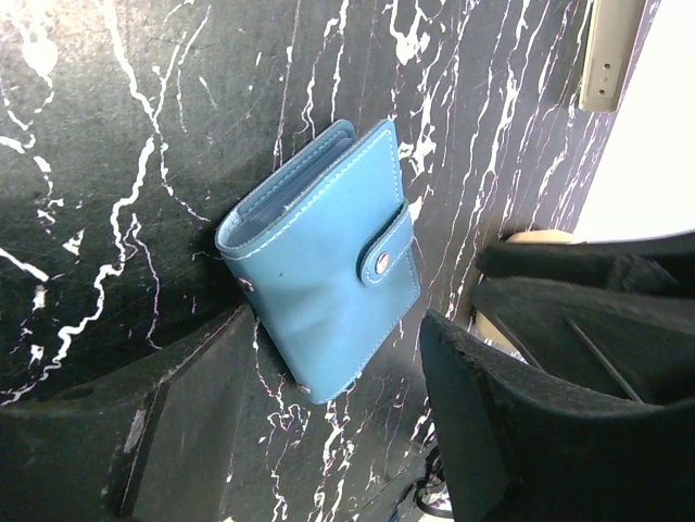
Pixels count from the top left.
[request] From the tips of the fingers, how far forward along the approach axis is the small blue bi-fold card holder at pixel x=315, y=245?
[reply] 0.6 in
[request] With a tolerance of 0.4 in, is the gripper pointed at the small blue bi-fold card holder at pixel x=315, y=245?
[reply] no
